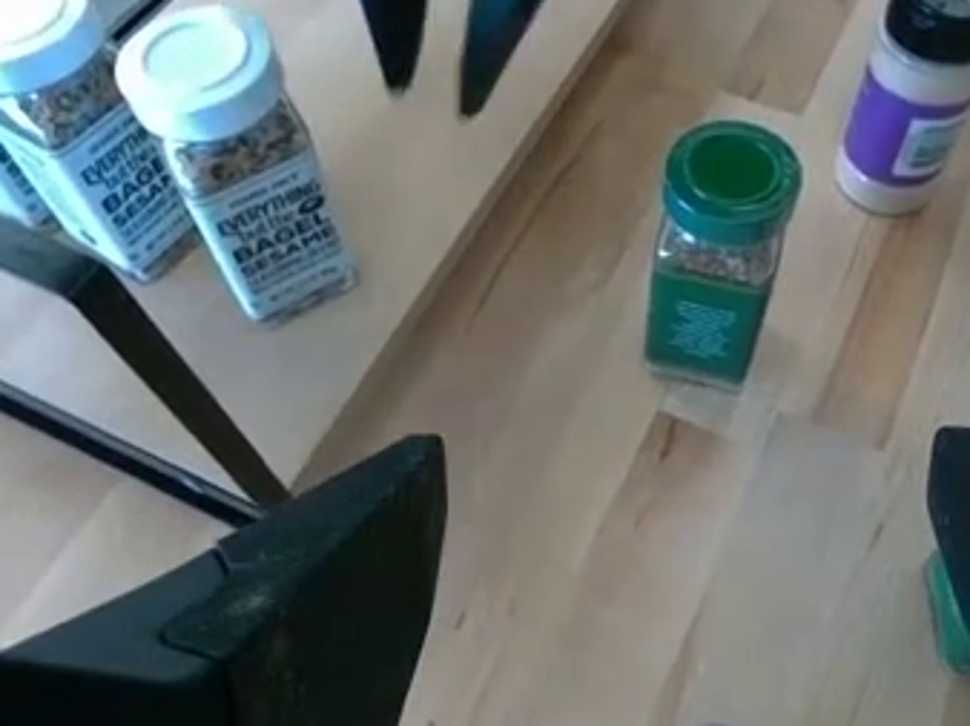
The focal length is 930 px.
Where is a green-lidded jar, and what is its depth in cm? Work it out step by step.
Position in the image: (730, 173)
Edge pixels: (659, 239), (775, 262)
Span in pixels = √((775 - 659)² + (262 - 239)²) = 118 px
Actual span ≈ 3.9 cm
Distance from the camera = focal length · actual span / span in pixels = 930 · 3.9 / 118 = 30.7 cm
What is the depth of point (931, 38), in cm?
34.7
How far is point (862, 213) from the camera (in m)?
0.43
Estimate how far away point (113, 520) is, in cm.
34.8
